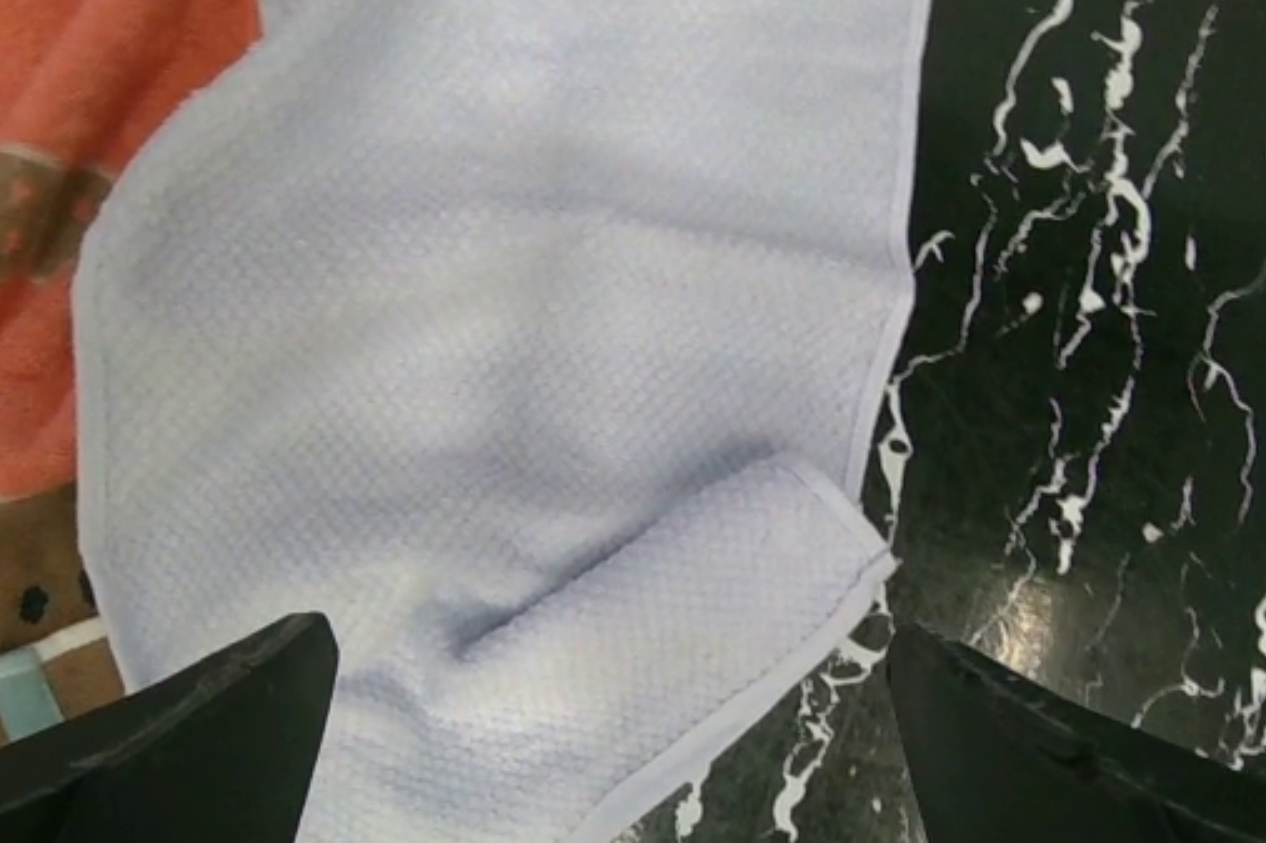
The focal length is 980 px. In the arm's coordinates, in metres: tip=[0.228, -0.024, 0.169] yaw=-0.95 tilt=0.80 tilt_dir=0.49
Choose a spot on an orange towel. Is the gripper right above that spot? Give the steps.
Orange towel: at (61, 26)
Where the gripper would land: (552, 540)
Error right in the image ≈ -0.140 m
Error up in the image ≈ 0.146 m
Image right, in the arm's axes = (cos(yaw), sin(yaw)) = (cos(-0.95), sin(-0.95)) = (0.582, -0.813)
Image up, in the arm's axes = (-sin(yaw), cos(yaw)) = (0.813, 0.582)
Move = error right × image right + error up × image up = -0.140 × (0.582, -0.813) + 0.146 × (0.813, 0.582) = (0.037, 0.199) m
Target = tip + move = (0.228, -0.024) + (0.037, 0.199) = (0.265, 0.175) m
Length of the move = √(0.037² + 0.199²) = 0.202 m
Lined up (within 0.02 m)? 0.202 ≥ 0.02, so no
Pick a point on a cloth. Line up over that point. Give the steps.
Cloth: at (496, 308)
Where the gripper would land: (552, 540)
Error right in the image ≈ -0.017 m
Error up in the image ≈ 0.070 m
Image right, in the arm's axes = (cos(yaw), sin(yaw)) = (cos(-0.95), sin(-0.95)) = (0.582, -0.813)
Image up, in the arm's axes = (-sin(yaw), cos(yaw)) = (0.813, 0.582)
Move = error right × image right + error up × image up = -0.017 × (0.582, -0.813) + 0.070 × (0.813, 0.582) = (0.047, 0.055) m
Target = tip + move = (0.228, -0.024) + (0.047, 0.055) = (0.275, 0.031) m
Length of the move = √(0.047² + 0.055²) = 0.072 m
Lined up before the move (within 0.02 m)? 0.072 ≥ 0.02, so no
